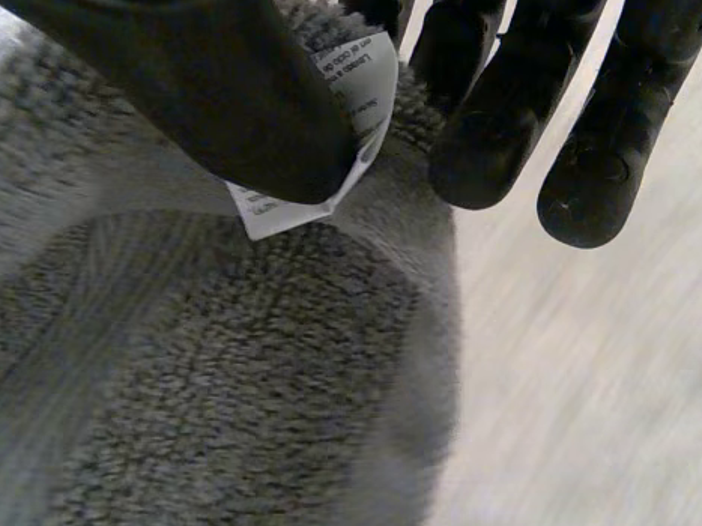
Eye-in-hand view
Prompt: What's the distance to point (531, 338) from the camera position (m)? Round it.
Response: 0.53

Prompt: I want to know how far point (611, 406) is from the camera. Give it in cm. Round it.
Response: 51

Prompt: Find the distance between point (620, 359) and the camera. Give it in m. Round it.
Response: 0.51

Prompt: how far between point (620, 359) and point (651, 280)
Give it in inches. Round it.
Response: 3

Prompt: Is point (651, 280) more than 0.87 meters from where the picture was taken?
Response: nope

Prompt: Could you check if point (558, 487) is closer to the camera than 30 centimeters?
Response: nope

